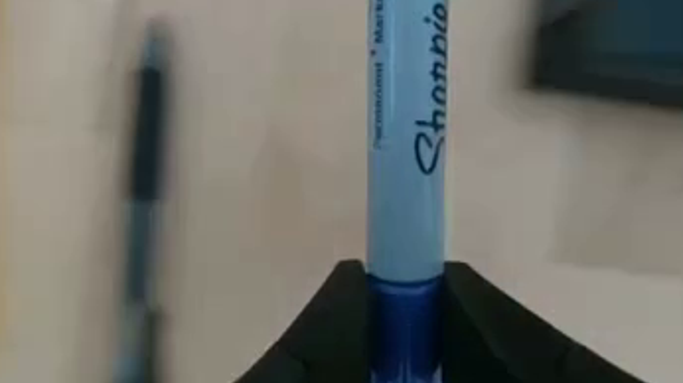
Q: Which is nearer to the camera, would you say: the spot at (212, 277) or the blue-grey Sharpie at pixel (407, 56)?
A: I'd say the blue-grey Sharpie at pixel (407, 56).
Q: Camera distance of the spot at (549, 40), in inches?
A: Its depth is about 7.6 in.
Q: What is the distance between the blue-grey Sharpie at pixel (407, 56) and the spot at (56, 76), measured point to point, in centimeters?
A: roughly 14.5 cm
